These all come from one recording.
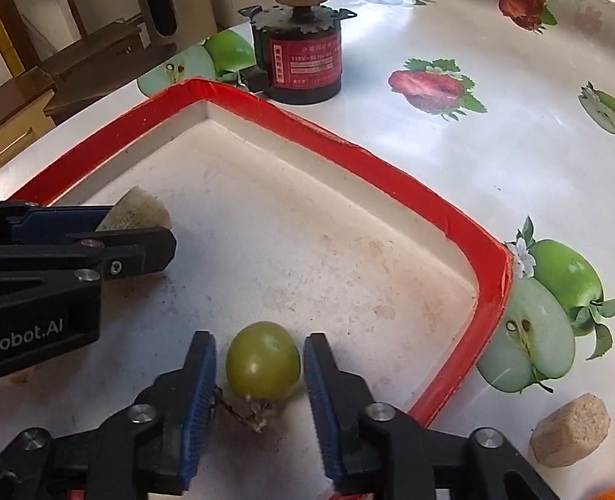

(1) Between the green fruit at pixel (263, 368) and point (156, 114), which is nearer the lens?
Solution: Of the green fruit at pixel (263, 368) and point (156, 114), the one nearer the lens is the green fruit at pixel (263, 368).
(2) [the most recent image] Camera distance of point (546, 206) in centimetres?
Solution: The distance between the lens and point (546, 206) is 17.9 cm.
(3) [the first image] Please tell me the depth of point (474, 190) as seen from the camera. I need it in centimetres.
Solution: The camera is separated from point (474, 190) by 18.6 cm.
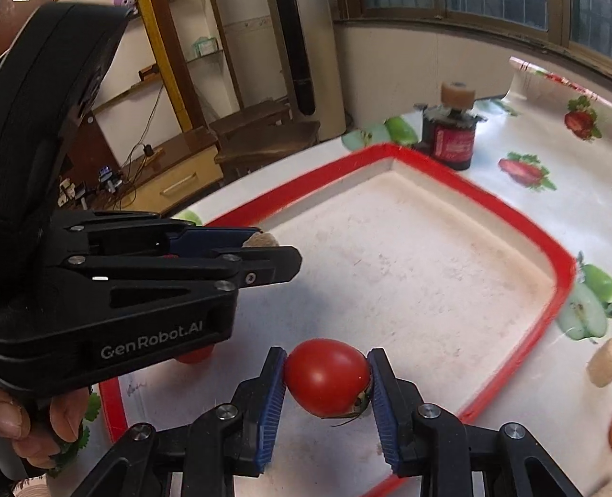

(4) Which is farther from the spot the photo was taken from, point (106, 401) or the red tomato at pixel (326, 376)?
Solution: Of point (106, 401) and the red tomato at pixel (326, 376), the more distant from the viewpoint is point (106, 401).
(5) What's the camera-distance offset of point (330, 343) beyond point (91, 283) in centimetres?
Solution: Relative to the camera, point (330, 343) is deeper than point (91, 283) by 3.7 cm.
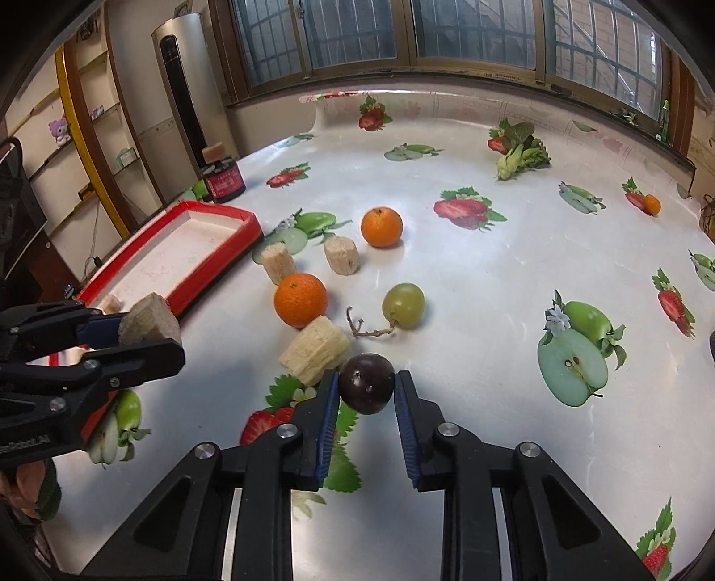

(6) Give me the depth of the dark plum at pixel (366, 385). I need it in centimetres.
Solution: Seen from the camera, the dark plum at pixel (366, 385) lies at a depth of 11.2 cm.
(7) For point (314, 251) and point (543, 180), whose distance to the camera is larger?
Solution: Comparing point (314, 251) with point (543, 180), the object at greater depth is point (543, 180).
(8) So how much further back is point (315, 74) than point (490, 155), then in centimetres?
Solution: Subtracting the depth of point (490, 155) from that of point (315, 74) gives 82.0 cm.
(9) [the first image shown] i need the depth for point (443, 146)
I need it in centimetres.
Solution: The camera is separated from point (443, 146) by 20.6 cm.
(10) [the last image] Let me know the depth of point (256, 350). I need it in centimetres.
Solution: Seen from the camera, point (256, 350) lies at a depth of 17.9 cm.
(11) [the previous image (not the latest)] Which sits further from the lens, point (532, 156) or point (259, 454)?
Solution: Seen from the camera, of point (259, 454) and point (532, 156) the further one is point (532, 156).
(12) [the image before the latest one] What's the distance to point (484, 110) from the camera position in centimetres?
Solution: The estimated depth of point (484, 110) from the camera is 36.4 cm.
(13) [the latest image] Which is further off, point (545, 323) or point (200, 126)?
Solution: Of point (545, 323) and point (200, 126), the more remote from the camera is point (200, 126).
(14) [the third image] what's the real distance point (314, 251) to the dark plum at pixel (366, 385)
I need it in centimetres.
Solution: The dark plum at pixel (366, 385) lies at a distance from point (314, 251) of about 15.8 cm.
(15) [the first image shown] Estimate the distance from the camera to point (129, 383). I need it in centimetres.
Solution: Looking through the camera, point (129, 383) is about 12.9 cm away.
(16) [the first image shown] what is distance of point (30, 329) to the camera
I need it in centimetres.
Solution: The photo places point (30, 329) at a depth of 6.1 cm.
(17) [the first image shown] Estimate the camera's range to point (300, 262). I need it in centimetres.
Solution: In camera coordinates, point (300, 262) has a depth of 16.0 cm.
